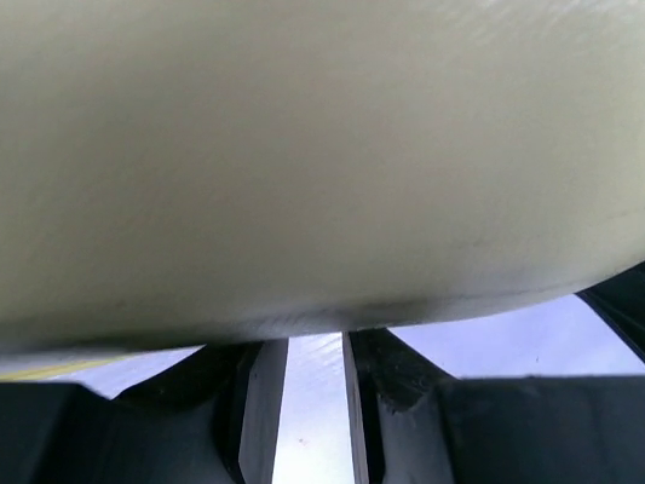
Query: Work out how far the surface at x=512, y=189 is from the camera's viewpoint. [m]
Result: 0.064 m
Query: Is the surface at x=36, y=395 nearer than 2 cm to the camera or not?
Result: nope
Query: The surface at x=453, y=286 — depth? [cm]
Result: 7.6 cm
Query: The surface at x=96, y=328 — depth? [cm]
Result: 6.9 cm
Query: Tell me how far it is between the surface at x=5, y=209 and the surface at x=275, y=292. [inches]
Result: 1.4 in
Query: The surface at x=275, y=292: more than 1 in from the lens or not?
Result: yep
